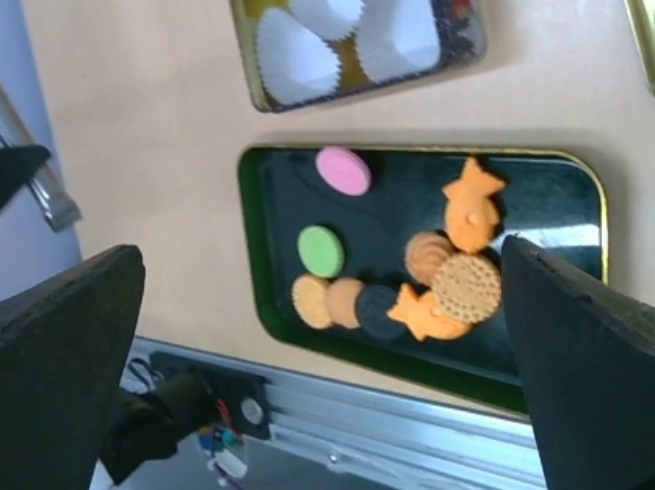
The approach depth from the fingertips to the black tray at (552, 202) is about 15 centimetres.
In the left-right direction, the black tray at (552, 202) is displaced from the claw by 14 centimetres to the right.
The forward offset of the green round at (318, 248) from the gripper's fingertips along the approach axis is 20 centimetres.
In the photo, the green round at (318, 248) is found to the left of the gripper.
